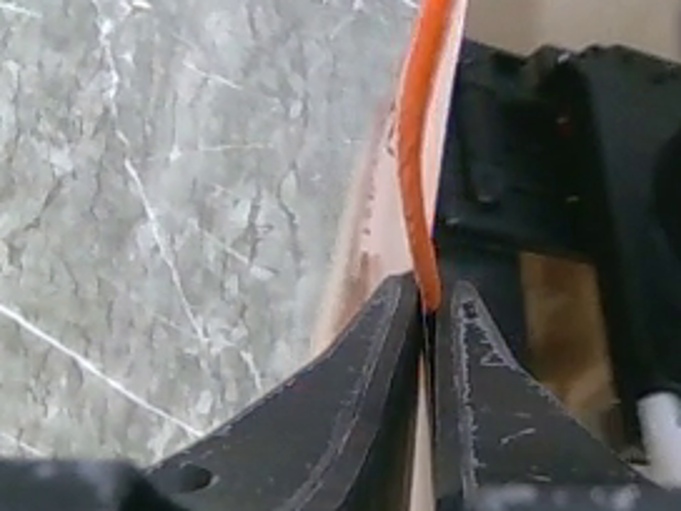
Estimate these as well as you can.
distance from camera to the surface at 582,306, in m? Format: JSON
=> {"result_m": 0.179}
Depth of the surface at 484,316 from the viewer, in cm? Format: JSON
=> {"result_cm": 12.5}
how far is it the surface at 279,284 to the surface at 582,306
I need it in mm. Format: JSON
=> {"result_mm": 280}
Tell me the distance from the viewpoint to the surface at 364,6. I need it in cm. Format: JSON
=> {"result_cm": 48.9}
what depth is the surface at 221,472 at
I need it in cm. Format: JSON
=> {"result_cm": 8.0}
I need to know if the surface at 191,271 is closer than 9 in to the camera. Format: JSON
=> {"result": false}
